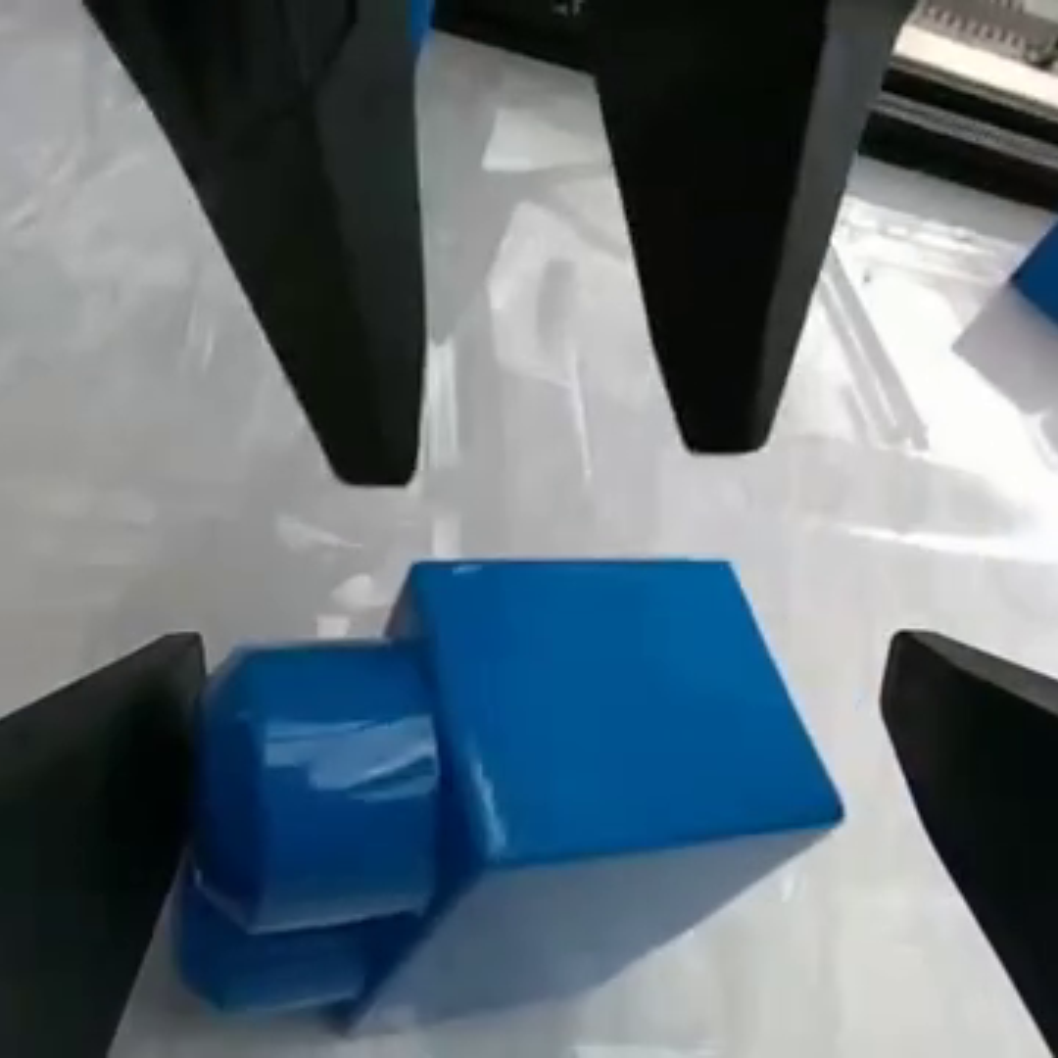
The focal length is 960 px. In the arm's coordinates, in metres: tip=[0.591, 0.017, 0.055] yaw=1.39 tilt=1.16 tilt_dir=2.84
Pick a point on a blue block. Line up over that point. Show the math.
Blue block: pixel (506, 783)
Going straight down, the gripper lands at: (546, 692)
Offset right in the picture ≈ -0.010 m
Offset up in the picture ≈ -0.021 m
Picture right, in the arm's axes = (cos(yaw), sin(yaw)) = (cos(1.39), sin(1.39)) = (0.180, 0.984)
Picture up, in the arm's axes = (-sin(yaw), cos(yaw)) = (-0.984, 0.180)
Move = offset right * picture right + offset up * picture up = -0.010 * (0.180, 0.984) + (-0.021) * (-0.984, 0.180) = (0.019, -0.014) m
New position = tip + move = (0.591, 0.017) + (0.019, -0.014) = (0.610, 0.003) m
Distance to move = sqrt(0.019^2 + (-0.014)^2) = 0.024 m
Lined up before the move (within 0.02 m)? 0.024 >= 0.02, so no
